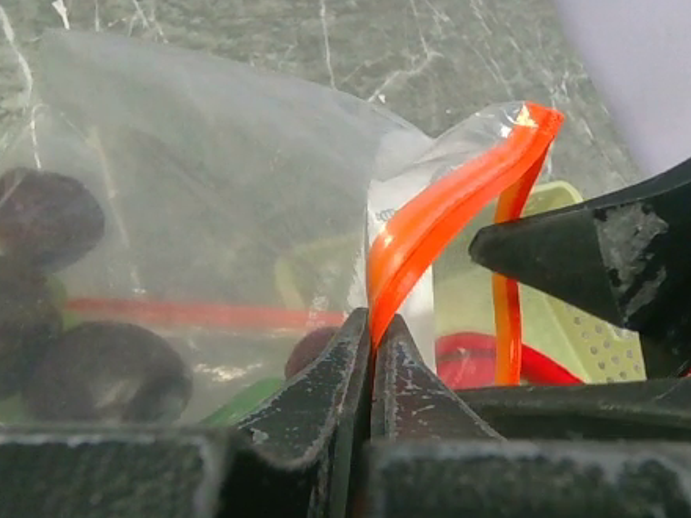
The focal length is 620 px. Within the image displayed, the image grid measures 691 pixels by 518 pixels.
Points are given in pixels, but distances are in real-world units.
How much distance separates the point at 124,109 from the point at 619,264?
389 mm

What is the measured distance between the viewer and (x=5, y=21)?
1.508ft

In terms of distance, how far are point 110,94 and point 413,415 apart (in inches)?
18.01

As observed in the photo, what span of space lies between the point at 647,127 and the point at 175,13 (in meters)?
0.583

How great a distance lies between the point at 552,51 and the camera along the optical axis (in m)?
0.754

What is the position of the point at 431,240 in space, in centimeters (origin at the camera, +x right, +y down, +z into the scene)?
(1.9, -0.4, 13.7)

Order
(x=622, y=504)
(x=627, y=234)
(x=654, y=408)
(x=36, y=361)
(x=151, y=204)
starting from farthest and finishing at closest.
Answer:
(x=151, y=204), (x=36, y=361), (x=627, y=234), (x=654, y=408), (x=622, y=504)

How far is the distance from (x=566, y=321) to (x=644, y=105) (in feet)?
1.252

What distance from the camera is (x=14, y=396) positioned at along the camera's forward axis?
14.14 inches

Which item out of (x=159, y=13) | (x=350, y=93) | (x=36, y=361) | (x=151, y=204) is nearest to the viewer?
(x=36, y=361)

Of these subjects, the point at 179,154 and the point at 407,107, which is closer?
the point at 179,154

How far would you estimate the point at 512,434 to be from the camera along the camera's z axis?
0.493 feet

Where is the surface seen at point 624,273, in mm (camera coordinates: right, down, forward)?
(106, 6, 225)

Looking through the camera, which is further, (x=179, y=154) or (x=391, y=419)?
(x=179, y=154)

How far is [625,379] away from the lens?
1.658 ft

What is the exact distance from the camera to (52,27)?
47.3 cm

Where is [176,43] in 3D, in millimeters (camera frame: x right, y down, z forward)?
(-137, -176, 513)

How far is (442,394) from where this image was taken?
94 mm

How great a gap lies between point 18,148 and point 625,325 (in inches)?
15.41

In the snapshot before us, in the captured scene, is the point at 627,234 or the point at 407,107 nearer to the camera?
the point at 627,234

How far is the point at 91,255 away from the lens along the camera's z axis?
429mm

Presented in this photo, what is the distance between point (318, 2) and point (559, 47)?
1.124 ft

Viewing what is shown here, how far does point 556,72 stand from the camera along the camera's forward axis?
0.736 metres
